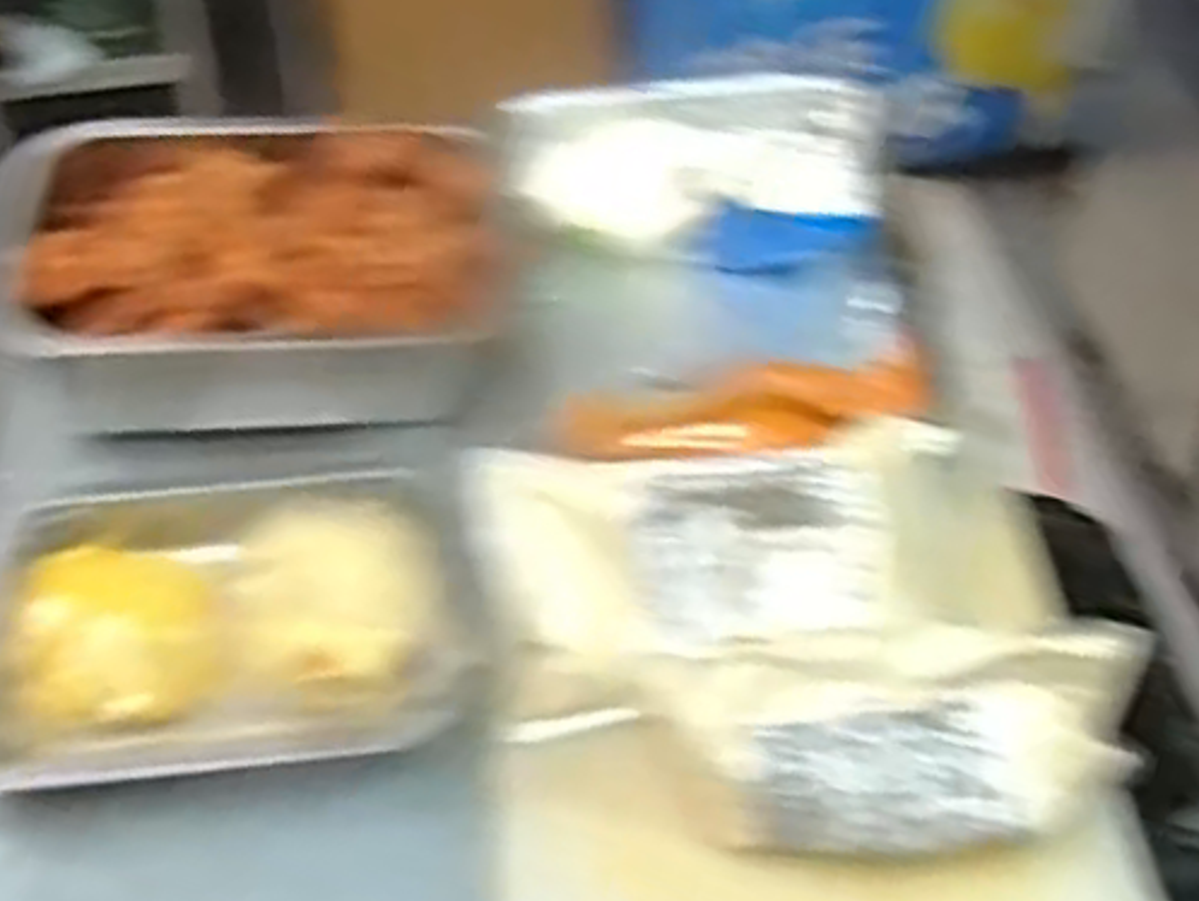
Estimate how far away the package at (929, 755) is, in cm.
75.8
